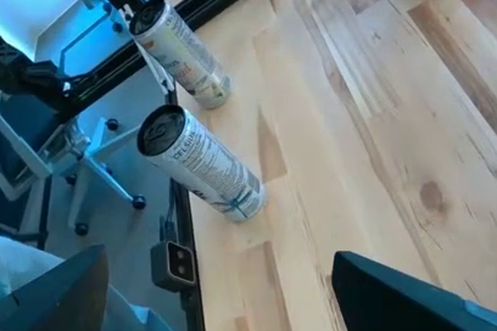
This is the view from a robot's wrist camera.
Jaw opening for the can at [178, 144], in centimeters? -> Somewhere near 5.4 cm.
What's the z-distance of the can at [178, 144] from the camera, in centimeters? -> Somewhere near 34.5 cm.
